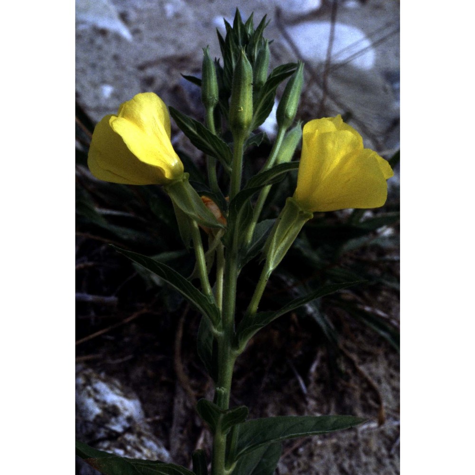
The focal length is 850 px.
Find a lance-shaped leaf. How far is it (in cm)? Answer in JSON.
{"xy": [288, 429], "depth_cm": 31.2}
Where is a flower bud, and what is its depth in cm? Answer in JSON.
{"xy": [241, 98], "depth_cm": 29.5}
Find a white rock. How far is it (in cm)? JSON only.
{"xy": [341, 45], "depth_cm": 59.2}
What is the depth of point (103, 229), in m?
0.479
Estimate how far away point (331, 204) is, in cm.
30.0
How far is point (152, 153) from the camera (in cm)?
29.2
